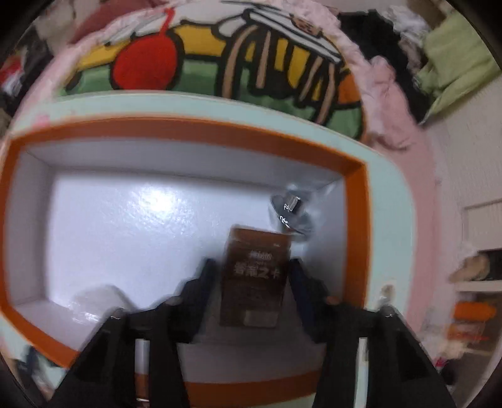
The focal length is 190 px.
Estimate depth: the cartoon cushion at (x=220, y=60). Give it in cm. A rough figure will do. Depth: 12 cm.
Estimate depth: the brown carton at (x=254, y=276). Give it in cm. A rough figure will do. Depth: 11 cm.
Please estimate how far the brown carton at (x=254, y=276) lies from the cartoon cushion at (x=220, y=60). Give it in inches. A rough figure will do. They're about 7 in apart.
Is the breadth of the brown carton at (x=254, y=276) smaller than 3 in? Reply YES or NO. YES
